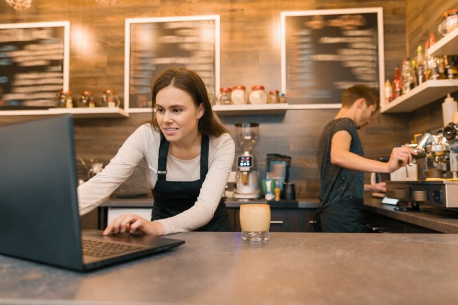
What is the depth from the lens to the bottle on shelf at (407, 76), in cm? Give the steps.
Edges: (406, 58), (407, 92)
Actual size across the line of sight ≈ 24.0 cm
Size in pixels = √((407 - 406)² + (92 - 58)²) = 34 px
Focal length ≈ 360 px
Depth = focal length × actual size / size in pixels = 360 × 24.0 / 34 = 254.1 cm
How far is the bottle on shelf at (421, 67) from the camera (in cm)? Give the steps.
Edges: (420, 44), (420, 83)
Actual size across the line of sight ≈ 24.9 cm
Size in pixels = 83 - 44 = 39 px
Depth = focal length × actual size / size in pixels = 360 × 24.9 / 39 = 229.8 cm
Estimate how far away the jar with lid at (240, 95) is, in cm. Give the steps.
Edges: (239, 85), (239, 104)
Actual size across the line of sight ≈ 15.3 cm
Size in pixels = 104 - 85 = 19 px
Depth = focal length × actual size / size in pixels = 360 × 15.3 / 19 = 289.9 cm
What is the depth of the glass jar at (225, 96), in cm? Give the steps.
Edges: (224, 86), (224, 104)
Actual size across the line of sight ≈ 14.2 cm
Size in pixels = 104 - 86 = 18 px
Depth = focal length × actual size / size in pixels = 360 × 14.2 / 18 = 284.0 cm
